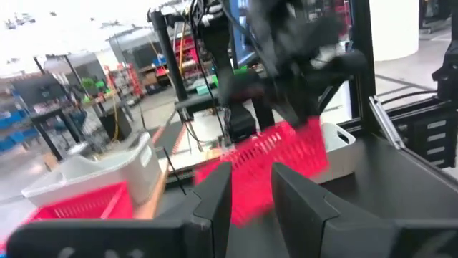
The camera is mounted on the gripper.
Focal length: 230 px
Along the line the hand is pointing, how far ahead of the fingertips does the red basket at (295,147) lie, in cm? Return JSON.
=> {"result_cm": 16.0}
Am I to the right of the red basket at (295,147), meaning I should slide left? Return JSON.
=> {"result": false}
